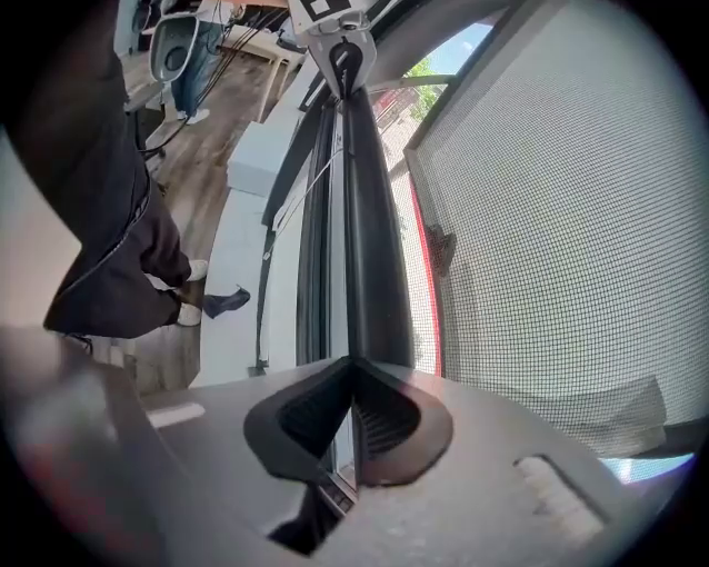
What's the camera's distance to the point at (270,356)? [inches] 30.2
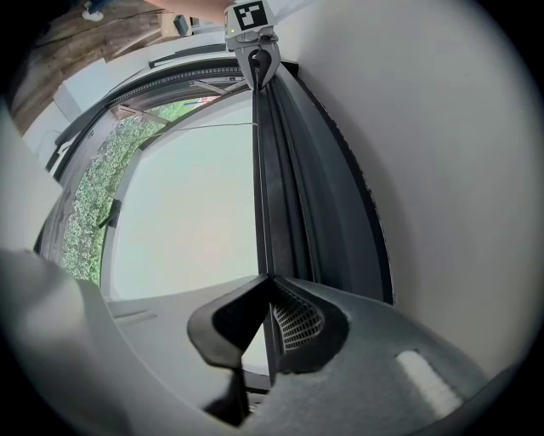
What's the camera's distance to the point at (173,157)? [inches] 14.7
